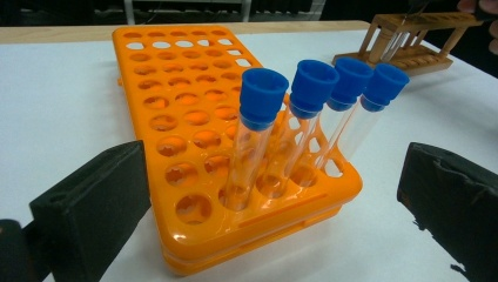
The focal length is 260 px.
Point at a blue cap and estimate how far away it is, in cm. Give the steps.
Pixel: (264, 85)
Opposite edges: (259, 129), (266, 70)
Span in the image = sqrt((266 - 259)^2 + (129 - 70)^2) = 59 px
Real span: about 2.2 cm
Depth = focal length * real span / span in the image = 260 * 2.2 / 59 = 9.7 cm
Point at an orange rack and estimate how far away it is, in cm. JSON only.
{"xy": [183, 62], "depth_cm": 22.7}
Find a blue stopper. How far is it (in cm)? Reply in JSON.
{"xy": [389, 79], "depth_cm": 11.5}
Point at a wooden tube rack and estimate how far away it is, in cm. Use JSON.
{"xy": [416, 59], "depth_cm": 43.0}
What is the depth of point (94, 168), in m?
0.067
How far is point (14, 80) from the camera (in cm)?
24.5
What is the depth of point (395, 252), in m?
0.183
